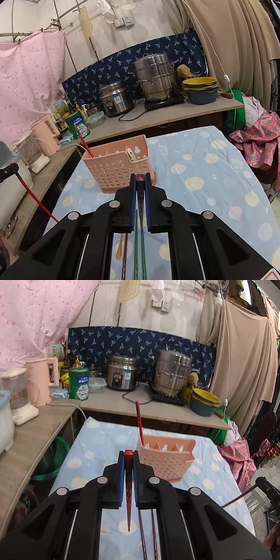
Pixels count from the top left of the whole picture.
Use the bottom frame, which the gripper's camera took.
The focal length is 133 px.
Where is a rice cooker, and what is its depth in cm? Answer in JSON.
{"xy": [123, 373], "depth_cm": 90.1}
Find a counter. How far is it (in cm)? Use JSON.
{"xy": [20, 443], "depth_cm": 35.3}
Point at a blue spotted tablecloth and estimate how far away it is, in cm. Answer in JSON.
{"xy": [94, 452], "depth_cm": 45.3}
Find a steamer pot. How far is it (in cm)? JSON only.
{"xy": [172, 373], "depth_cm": 81.2}
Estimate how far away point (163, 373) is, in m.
0.83
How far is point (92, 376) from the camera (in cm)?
105.4
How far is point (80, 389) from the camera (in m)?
0.71
